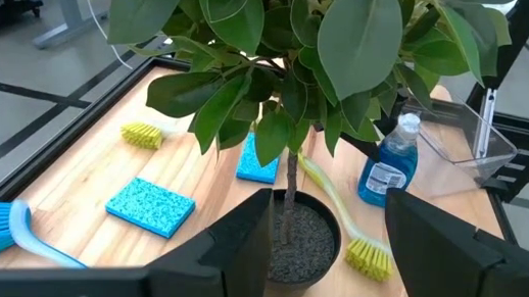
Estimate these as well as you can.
<question>If someone meant to list the small blue bottle located at <386, 175> and the blue sponge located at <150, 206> from left to right but mistakenly went right to left, which would they name first, the blue sponge or the small blue bottle located at <386, 175>?</question>
<answer>the small blue bottle</answer>
<question>If you cut the photo vertically between the small blue bottle located at <386, 175> and the blue sponge, would the blue sponge be on the left-hand piece?</question>
<answer>yes</answer>
